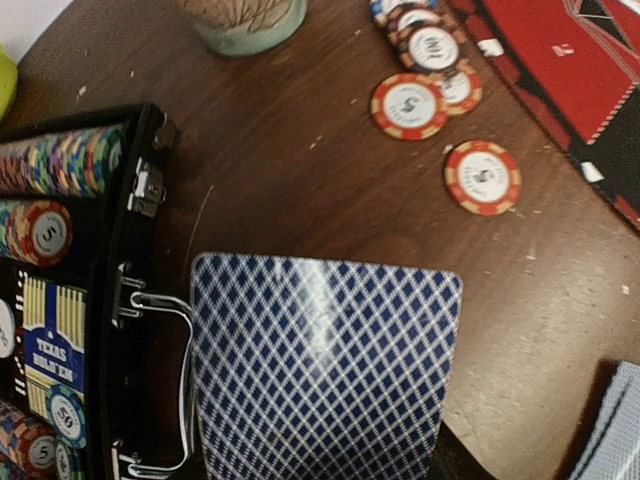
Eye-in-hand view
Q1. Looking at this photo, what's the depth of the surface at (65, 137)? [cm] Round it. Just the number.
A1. 14

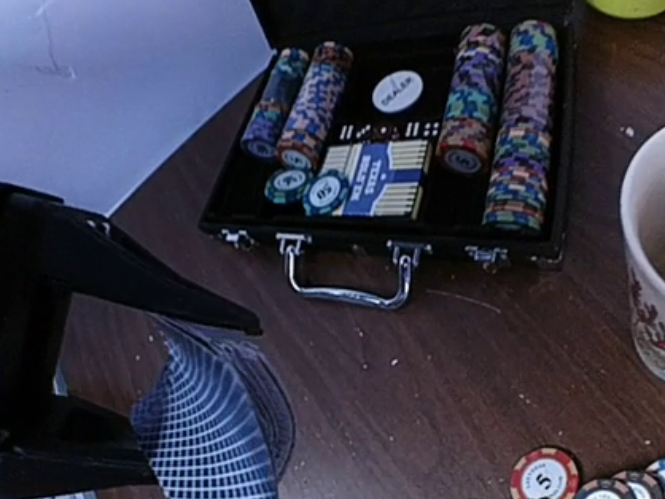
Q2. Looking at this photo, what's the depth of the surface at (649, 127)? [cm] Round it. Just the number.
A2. 34

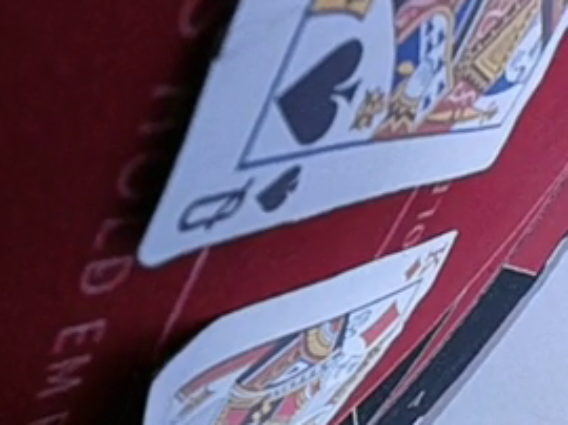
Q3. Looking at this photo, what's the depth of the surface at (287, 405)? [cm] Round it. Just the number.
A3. 13

